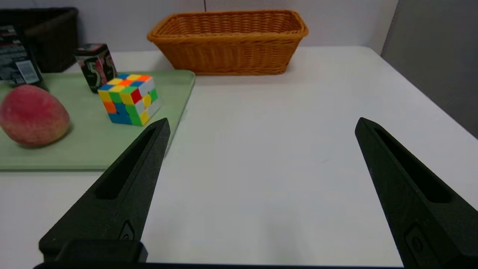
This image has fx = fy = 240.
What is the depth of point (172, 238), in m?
0.218
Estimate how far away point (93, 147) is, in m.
0.316
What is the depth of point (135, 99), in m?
0.329
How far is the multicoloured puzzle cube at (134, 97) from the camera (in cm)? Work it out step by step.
Real size ≈ 7.6 cm
Edges: (107, 111), (155, 88)
Apparent size = sqrt((155 - 107)^2 + (111 - 88)^2) = 53 px
Distance from the camera = focal length * real size / apparent size = 240 * 7.6 / 53 = 34.4 cm
